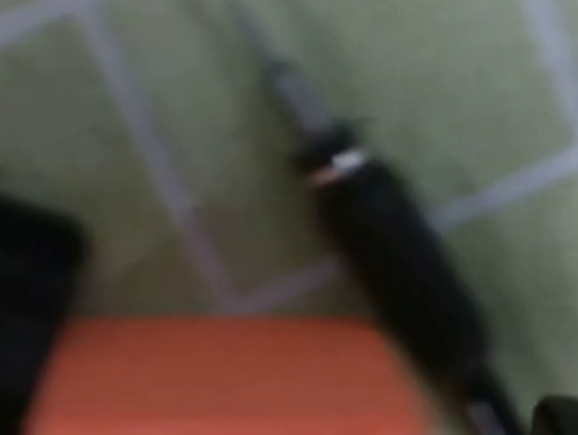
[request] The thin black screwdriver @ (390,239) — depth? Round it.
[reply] about 12 cm
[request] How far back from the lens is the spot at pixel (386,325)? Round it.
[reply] about 13 cm
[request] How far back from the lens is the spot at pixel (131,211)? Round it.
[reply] about 13 cm
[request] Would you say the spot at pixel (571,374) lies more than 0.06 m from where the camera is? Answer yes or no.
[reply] yes
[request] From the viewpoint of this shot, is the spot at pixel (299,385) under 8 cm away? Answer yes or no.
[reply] no
